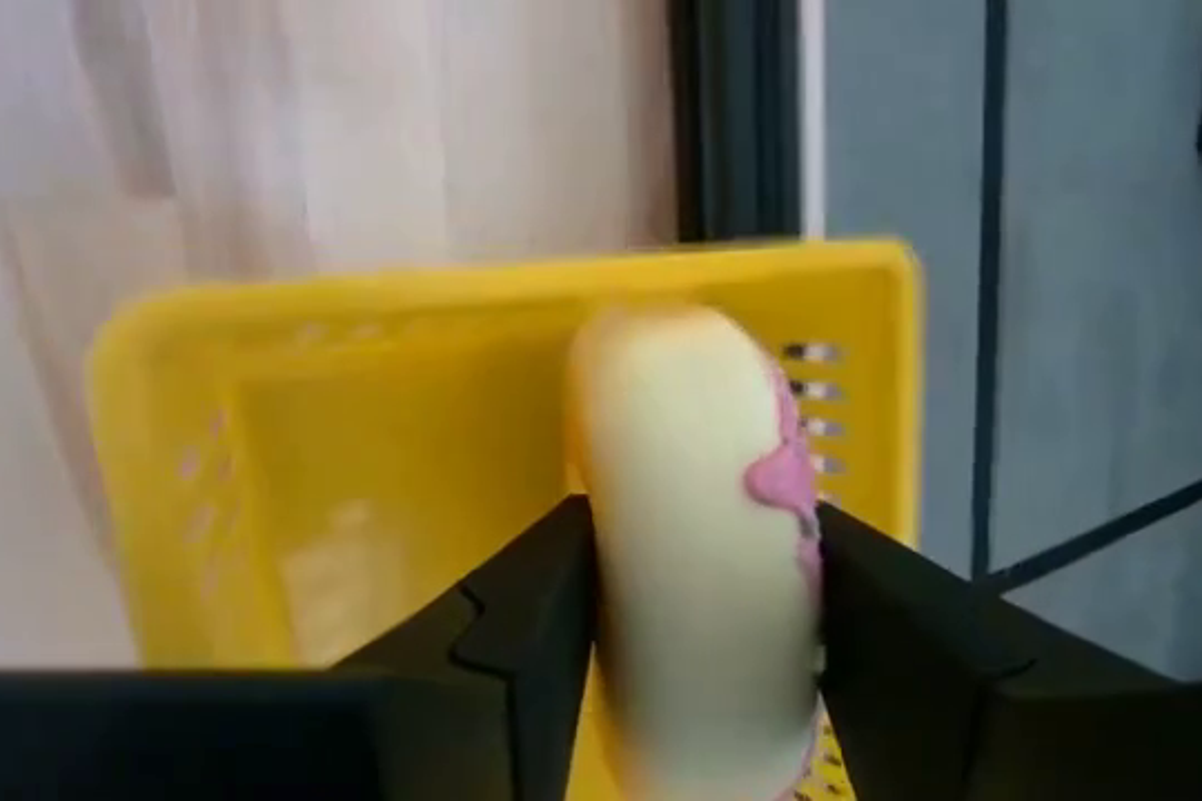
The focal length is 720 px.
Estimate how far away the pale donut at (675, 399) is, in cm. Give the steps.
Physical size ≈ 2.6 cm
Edges: (601, 567), (813, 539)
Size in the image = √((813 - 601)² + (567 - 539)²) = 214 px
Distance = focal length × physical size / size in the image = 720 × 2.6 / 214 = 8.7 cm
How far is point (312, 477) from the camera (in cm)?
12.8
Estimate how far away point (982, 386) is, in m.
1.549
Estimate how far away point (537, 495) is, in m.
0.151
